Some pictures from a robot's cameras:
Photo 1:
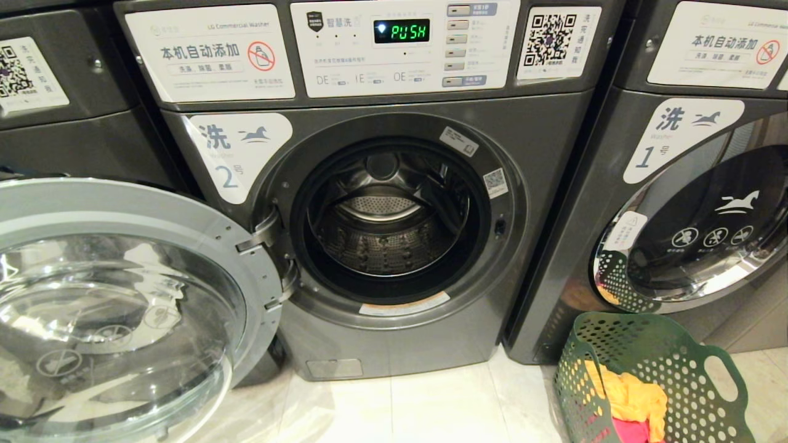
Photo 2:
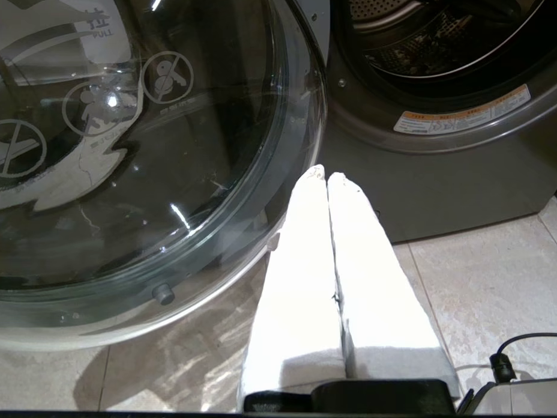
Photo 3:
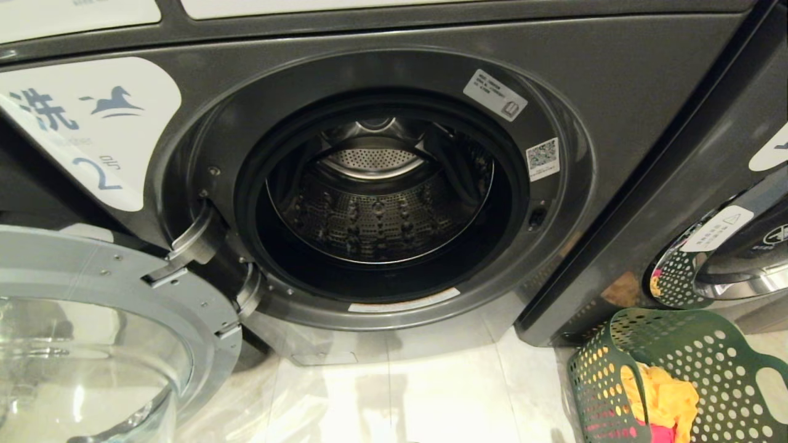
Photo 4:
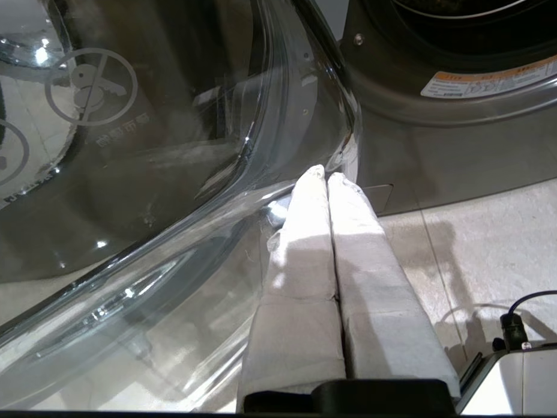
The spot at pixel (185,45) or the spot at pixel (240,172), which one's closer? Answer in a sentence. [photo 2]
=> The closer one is the spot at pixel (185,45).
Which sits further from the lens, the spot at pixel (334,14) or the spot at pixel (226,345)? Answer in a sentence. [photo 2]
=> My answer is the spot at pixel (226,345).
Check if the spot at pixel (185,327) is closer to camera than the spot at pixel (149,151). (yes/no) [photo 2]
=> No
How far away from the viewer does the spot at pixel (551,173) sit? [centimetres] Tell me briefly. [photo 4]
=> Approximately 76.2 centimetres.
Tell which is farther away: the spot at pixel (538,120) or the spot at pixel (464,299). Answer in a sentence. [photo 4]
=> It would be the spot at pixel (464,299).
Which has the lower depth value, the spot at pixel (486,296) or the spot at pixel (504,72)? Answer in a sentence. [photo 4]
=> The spot at pixel (504,72) is closer to the camera.
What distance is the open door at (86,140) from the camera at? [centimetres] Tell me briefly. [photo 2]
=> Roughly 36.3 centimetres.
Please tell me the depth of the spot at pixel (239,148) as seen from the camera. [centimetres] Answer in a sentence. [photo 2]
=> I'd estimate 46.9 centimetres.
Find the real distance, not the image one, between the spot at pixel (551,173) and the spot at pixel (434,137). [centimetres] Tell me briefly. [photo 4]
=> approx 38.3 centimetres
